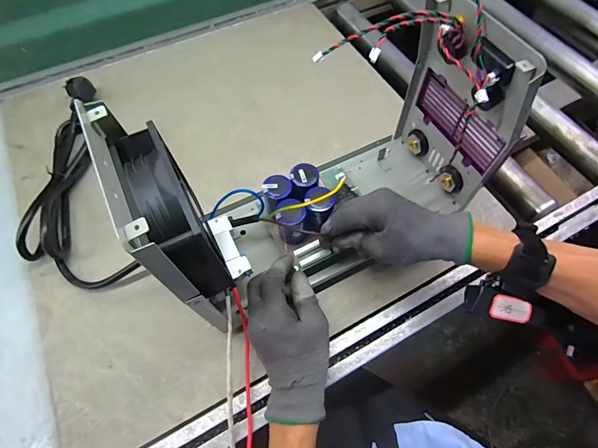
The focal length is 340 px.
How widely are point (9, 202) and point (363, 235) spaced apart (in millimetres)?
514

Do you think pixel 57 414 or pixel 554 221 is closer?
pixel 57 414

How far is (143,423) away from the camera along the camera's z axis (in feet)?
1.208

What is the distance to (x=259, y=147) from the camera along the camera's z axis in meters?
0.543

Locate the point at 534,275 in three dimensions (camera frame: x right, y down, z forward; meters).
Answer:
(0.216, 0.047, 0.304)

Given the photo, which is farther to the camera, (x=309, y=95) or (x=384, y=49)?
(x=384, y=49)

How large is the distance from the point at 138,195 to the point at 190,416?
0.255m

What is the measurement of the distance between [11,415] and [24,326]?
99 mm

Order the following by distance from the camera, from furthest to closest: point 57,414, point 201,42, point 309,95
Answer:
point 201,42 → point 309,95 → point 57,414

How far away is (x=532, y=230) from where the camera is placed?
0.336 m

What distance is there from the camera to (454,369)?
3.530ft

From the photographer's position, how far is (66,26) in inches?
27.70

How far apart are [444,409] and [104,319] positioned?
1.007 meters

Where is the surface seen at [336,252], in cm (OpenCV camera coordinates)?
(4.6, 3.4, 40.6)

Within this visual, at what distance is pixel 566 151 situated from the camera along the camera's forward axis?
22.32 inches

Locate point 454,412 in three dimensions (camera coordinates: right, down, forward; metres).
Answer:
(0.472, 0.571, 1.019)

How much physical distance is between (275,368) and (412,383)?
87.3 centimetres

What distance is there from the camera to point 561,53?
25.78 inches

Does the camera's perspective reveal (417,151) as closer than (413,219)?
No

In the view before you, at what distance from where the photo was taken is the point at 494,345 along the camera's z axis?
109.7cm

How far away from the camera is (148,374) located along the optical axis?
15.42 inches

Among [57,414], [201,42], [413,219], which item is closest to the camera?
[413,219]

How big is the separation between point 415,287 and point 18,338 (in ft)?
1.587
